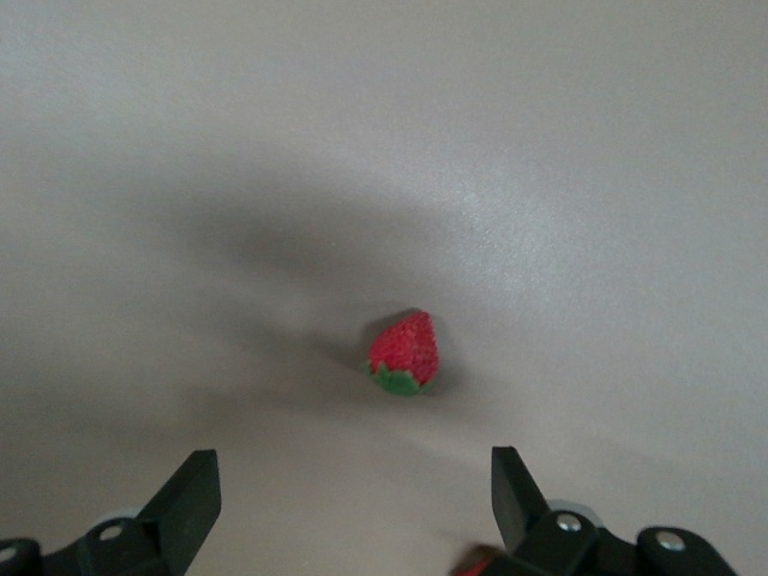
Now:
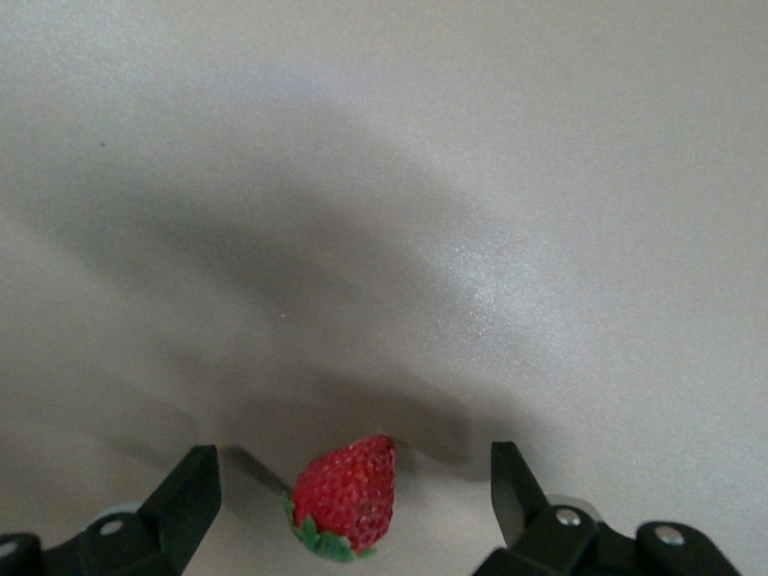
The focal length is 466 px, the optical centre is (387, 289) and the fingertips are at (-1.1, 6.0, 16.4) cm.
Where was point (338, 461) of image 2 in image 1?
[393, 328]
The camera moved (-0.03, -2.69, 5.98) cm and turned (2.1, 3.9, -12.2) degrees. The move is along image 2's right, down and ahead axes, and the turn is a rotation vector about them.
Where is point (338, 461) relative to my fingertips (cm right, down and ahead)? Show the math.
Match in image 1: (393, 328)
Lens distortion: small
Corrected for the turn = (393, 328) rotated by (-2.1, -3.9, 12.2) degrees = (351, 342)
Shift in y = 342 - 461 = -119 px
Pixels from centre = 342 - 289 = 53 px
Depth = (focal length * move down - pixels from centre * move ahead) / shift = (466 * (-2.69) - 53 * 5.98) / (-119) = (-1253.54 - 316.94) / (-119) = -1570.48 / (-119) = 13.2 cm
Right of the camera = (x - centre x) * depth / focal length = (338 - 387) * 13.2 / 466 = -1.4 cm
Down from the camera = (y - centre y) * depth / focal length = (461 - 289) * 13.2 / 466 = 4.9 cm
Offset = (right, down, depth) - fingertips = (-1.4, 4.9, 13.2) - (-1.1, 6.0, 16.4) = (-0.3, -1.1, -3.2) cm
Would closing now pinch that exact spot? maybe
